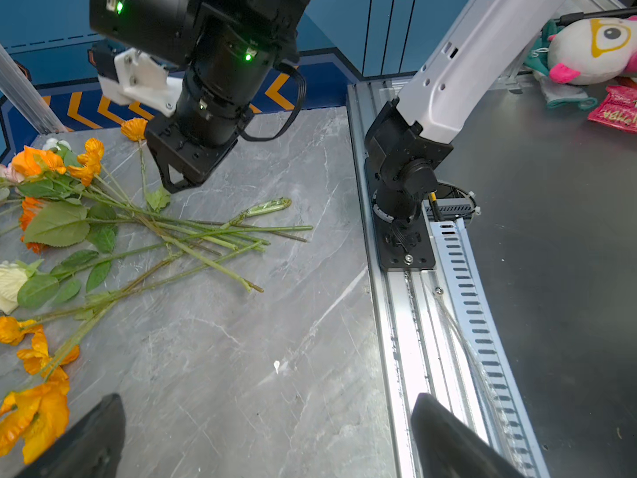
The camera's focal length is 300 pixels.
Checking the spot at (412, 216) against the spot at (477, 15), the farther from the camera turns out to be the spot at (412, 216).
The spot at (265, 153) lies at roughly 54.6 centimeters from the camera.
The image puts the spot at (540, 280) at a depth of 41.9 centimeters.
